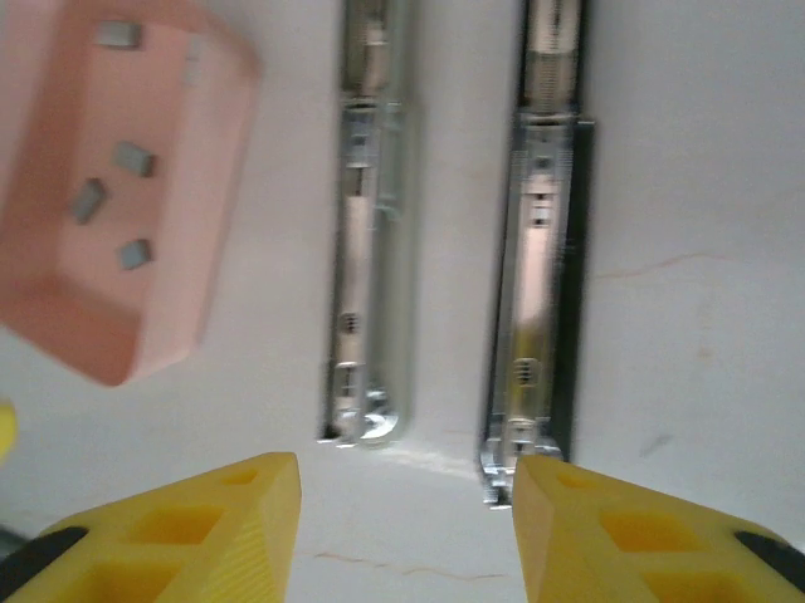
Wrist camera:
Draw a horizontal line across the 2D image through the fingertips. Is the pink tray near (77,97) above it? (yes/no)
Yes.

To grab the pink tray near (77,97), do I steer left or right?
left

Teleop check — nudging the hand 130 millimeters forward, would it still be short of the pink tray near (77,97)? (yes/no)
Yes.

